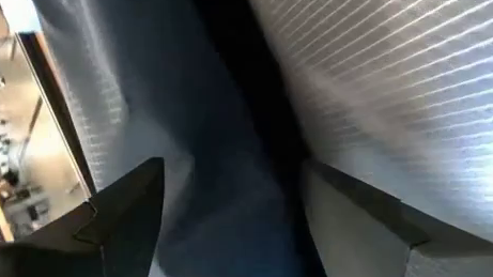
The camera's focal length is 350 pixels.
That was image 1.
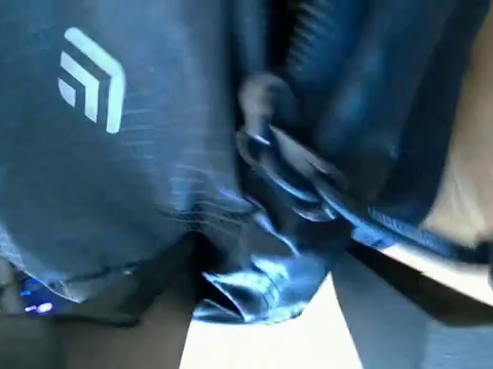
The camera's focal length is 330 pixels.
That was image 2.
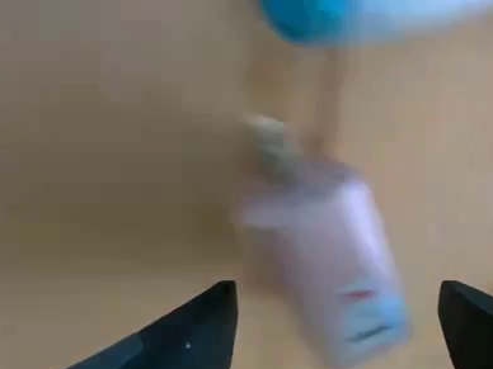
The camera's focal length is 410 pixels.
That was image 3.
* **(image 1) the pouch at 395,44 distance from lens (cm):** 9.6
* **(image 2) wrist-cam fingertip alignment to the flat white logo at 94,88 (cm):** 5.1 left, 5.0 up
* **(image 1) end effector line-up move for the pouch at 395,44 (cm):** 4.3 right, 4.0 up
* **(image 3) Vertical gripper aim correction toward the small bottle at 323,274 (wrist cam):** up
